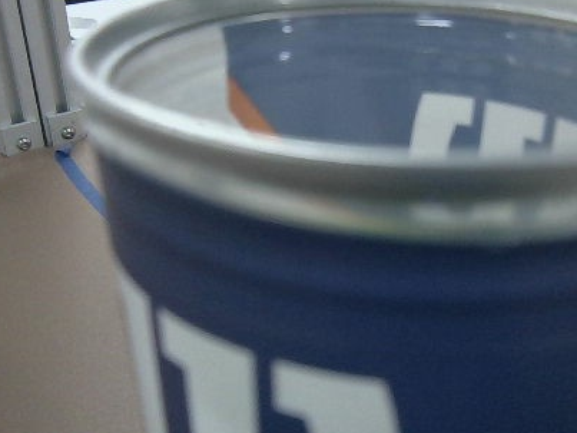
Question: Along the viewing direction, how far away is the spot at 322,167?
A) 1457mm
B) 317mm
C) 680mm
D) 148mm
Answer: D)

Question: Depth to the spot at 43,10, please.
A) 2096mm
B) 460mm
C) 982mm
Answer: B)

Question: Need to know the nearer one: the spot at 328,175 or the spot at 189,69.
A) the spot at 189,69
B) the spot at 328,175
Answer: B)

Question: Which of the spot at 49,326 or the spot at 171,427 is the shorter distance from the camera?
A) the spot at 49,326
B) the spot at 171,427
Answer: B)

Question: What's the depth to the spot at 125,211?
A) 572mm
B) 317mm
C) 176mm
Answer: C)

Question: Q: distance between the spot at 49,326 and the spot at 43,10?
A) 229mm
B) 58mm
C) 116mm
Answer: A)

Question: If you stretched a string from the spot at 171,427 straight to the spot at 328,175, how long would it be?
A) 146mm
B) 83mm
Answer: B)

